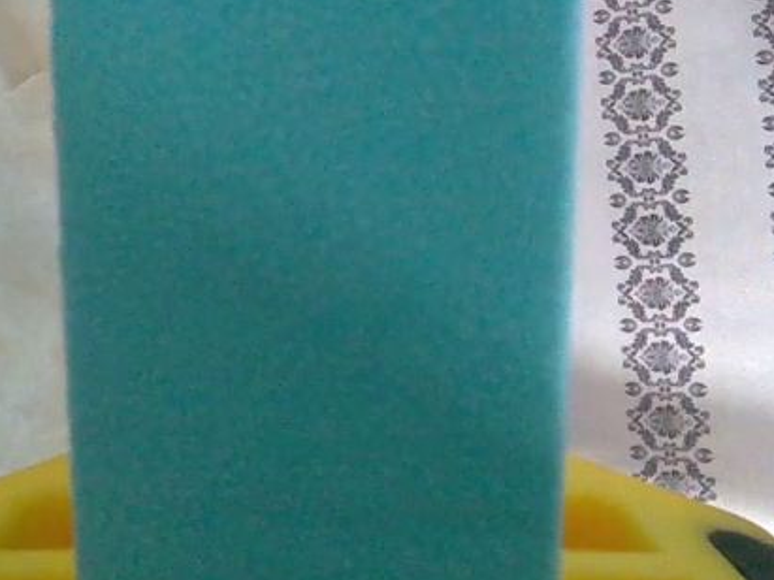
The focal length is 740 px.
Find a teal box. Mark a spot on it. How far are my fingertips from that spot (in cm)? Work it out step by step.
Where the fingertips would meet: pixel (317, 451), depth ≈ 9.4 cm
Teal box: pixel (317, 38), depth ≈ 4.9 cm
Ahead = object depth - fingertip depth = 4.9 - 9.4 = -4.5 cm
Right of the fingertips ≈ 0.0 cm
Down from the fingertips ≈ -4.4 cm
Total distance = sqrt(ahead^2 + right^2 + down^2) = sqrt((-4.5)^2 + 0.0^2 + (-4.4)^2) = 6.3 cm
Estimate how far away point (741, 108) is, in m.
0.664
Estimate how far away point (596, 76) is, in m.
0.717
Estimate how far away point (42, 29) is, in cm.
26.5
